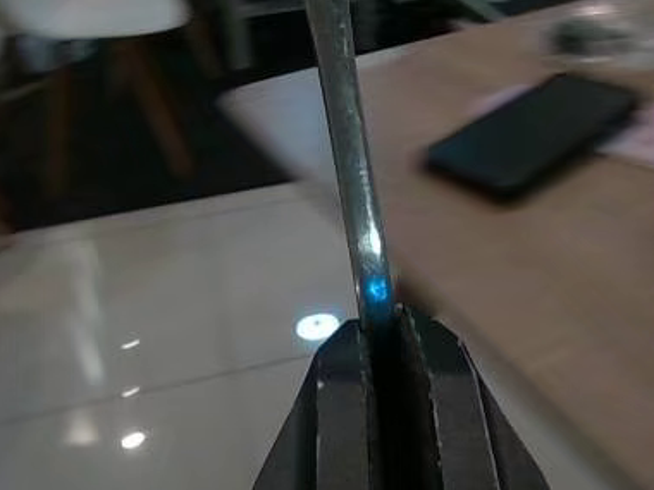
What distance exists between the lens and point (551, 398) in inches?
11.31

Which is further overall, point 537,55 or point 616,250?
point 537,55

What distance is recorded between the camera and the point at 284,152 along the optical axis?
46.2 centimetres

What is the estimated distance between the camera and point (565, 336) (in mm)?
316

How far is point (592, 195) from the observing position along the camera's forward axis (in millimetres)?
406

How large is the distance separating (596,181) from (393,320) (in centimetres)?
35.4

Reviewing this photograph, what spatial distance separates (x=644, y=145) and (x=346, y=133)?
40.1 cm

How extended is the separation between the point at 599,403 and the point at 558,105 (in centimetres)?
24.1

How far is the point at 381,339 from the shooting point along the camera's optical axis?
0.10 metres

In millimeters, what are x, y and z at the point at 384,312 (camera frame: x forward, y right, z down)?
(100, 8, 9)

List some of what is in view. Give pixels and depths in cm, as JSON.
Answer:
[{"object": "slim metal utensil handle", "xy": [343, 95], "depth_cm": 9.6}]

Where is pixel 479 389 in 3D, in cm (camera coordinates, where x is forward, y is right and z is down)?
(8.3, 1.8, 1.7)

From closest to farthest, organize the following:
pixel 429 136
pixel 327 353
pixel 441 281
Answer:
pixel 327 353
pixel 441 281
pixel 429 136

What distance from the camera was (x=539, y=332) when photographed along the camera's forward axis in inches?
12.52

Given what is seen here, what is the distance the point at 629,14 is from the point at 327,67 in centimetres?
58.7

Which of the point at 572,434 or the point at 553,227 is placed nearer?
the point at 572,434

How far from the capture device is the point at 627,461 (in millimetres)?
262

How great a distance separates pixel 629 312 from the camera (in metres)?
0.33
